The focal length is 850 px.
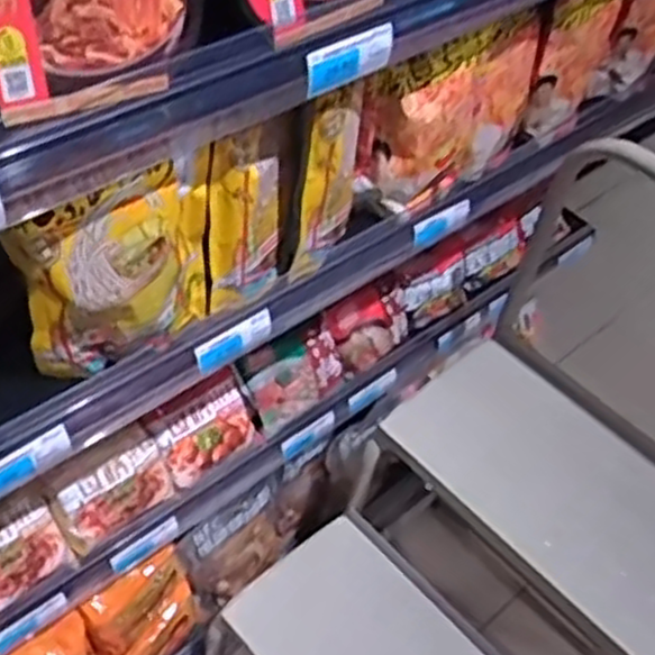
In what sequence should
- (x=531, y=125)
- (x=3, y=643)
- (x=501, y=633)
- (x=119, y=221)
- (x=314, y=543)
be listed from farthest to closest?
(x=501, y=633)
(x=314, y=543)
(x=531, y=125)
(x=3, y=643)
(x=119, y=221)

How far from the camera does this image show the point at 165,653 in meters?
1.304

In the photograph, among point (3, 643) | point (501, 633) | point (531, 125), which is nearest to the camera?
point (3, 643)

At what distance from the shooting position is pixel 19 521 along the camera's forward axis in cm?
94.2

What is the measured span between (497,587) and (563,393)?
0.571 m

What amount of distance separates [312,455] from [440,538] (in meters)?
0.456

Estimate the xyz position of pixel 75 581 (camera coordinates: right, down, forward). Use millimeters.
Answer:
(-306, 309, 1006)

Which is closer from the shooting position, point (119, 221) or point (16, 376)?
point (119, 221)

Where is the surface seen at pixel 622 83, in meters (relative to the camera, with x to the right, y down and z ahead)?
(0.430, -0.355, 1.278)

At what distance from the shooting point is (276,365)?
3.675ft

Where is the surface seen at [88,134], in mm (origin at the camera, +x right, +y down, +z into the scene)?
(-173, -139, 608)

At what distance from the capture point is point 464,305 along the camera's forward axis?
1.386m

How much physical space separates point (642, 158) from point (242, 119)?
483mm

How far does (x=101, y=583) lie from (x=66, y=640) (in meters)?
0.080

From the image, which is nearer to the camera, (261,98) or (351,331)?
(261,98)

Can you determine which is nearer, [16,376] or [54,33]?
[54,33]

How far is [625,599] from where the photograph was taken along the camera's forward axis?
1053 millimetres

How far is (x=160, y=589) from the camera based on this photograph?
120.0 centimetres

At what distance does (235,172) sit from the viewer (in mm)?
768

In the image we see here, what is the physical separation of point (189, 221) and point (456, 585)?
1149mm

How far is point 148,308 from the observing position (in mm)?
758

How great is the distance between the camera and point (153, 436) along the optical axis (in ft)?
3.376

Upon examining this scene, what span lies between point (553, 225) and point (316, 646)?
2.637 feet
